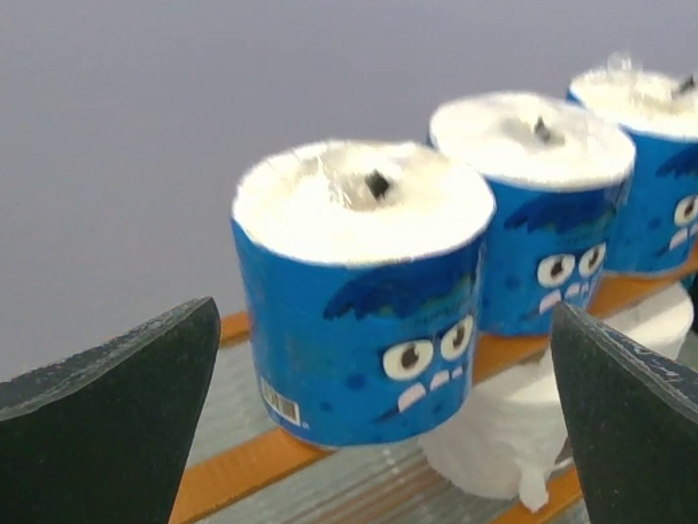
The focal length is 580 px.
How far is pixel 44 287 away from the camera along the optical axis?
1.821ft

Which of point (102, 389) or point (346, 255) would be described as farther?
point (346, 255)

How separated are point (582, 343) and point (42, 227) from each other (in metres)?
0.511

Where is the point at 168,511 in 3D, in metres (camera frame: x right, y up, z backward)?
(-0.037, -0.052, -0.126)

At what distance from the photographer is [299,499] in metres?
0.560

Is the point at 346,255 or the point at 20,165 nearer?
the point at 346,255

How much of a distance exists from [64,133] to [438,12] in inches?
13.63

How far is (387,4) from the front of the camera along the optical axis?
0.519 meters

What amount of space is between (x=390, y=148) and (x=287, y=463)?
15.1cm

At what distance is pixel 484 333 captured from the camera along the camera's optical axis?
319mm

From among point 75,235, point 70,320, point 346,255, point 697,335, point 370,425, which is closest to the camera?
point 346,255

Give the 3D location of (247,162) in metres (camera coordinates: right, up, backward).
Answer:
(-0.095, 0.095, -0.559)

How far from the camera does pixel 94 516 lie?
3.80 inches

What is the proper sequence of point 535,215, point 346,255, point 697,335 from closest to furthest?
point 346,255
point 535,215
point 697,335

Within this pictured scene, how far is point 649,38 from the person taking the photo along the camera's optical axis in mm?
656

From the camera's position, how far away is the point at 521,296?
0.298 m

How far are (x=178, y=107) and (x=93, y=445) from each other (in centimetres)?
45.3

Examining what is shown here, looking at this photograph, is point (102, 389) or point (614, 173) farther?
point (614, 173)

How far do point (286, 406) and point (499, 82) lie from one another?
1.578ft

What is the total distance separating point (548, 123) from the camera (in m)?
0.304

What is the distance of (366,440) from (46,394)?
0.180 m

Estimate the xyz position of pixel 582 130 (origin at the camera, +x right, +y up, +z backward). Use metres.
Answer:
(0.126, 0.071, -0.298)

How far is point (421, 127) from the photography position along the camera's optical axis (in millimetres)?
611
